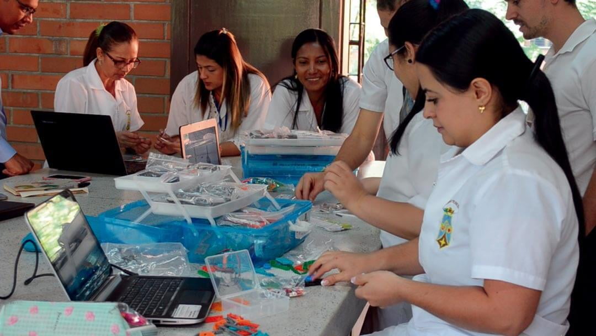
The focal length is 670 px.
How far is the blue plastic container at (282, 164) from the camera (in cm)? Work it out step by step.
Edges: (241, 153), (333, 160)
Physical size ≈ 32.6 cm
Size in the image = √((333 − 241)² + (160 − 153)²) = 92 px
Depth = focal length × physical size / size in the image = 670 × 32.6 / 92 = 237.4 cm
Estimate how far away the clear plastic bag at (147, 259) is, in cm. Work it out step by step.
Edges: (108, 259), (188, 259)
Physical size ≈ 17.9 cm
Size in the image = 188 − 108 = 80 px
Depth = focal length × physical size / size in the image = 670 × 17.9 / 80 = 149.9 cm
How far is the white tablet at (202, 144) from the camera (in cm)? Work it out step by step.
Edges: (212, 118), (212, 164)
Physical size ≈ 16.6 cm
Size in the image = 164 − 118 = 46 px
Depth = focal length × physical size / size in the image = 670 × 16.6 / 46 = 241.8 cm
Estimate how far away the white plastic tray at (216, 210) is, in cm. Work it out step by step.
Edges: (152, 213), (267, 191)
Physical size ≈ 26.9 cm
Size in the image = √((267 − 152)² + (213 − 191)²) = 117 px
Depth = focal length × physical size / size in the image = 670 × 26.9 / 117 = 154.0 cm
